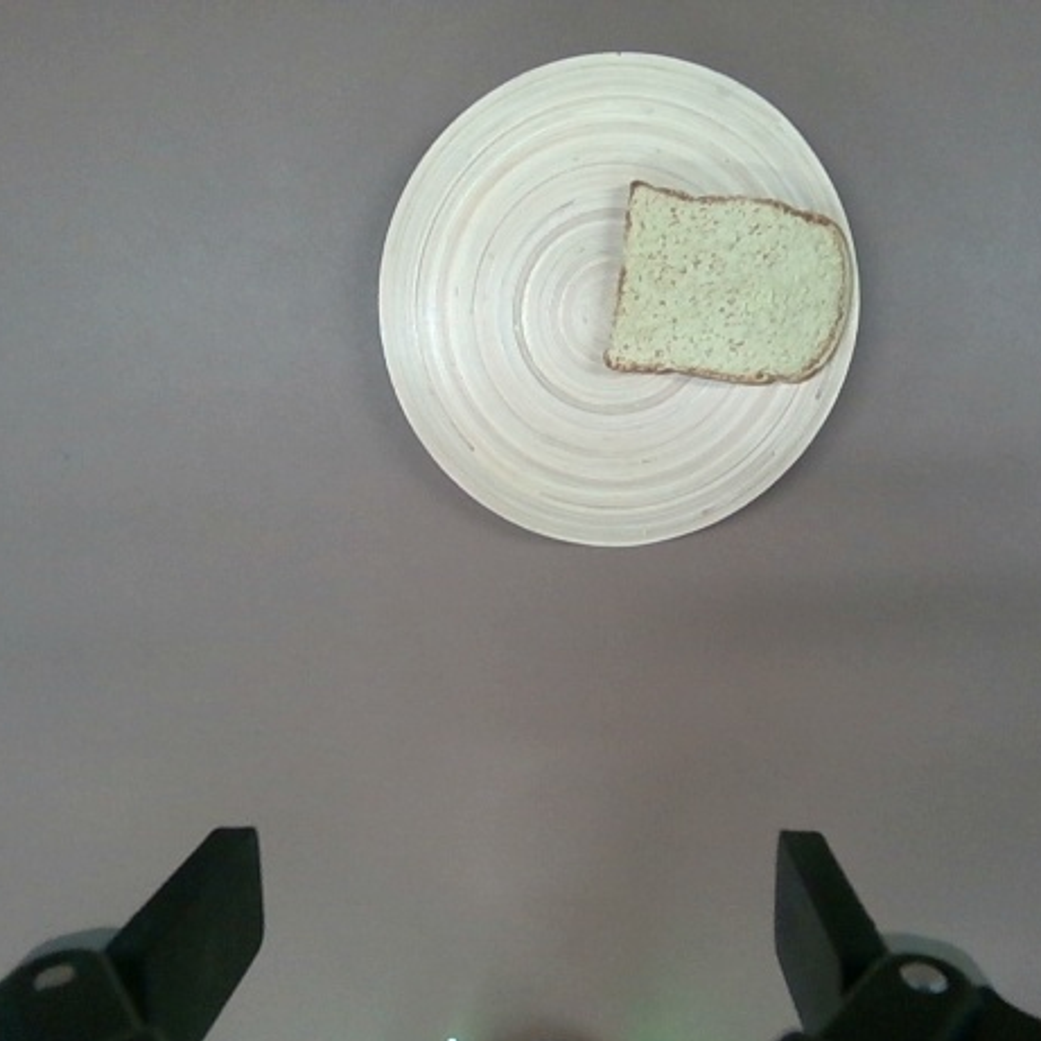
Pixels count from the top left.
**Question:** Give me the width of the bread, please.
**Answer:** 14.1 centimetres wide.

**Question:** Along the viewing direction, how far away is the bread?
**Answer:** Estimated at 54.2 centimetres.

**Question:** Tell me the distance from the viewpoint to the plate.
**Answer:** It's roughly 58.1 centimetres from the lens.

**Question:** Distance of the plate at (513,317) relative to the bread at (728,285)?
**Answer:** Close to 14.1 centimetres.

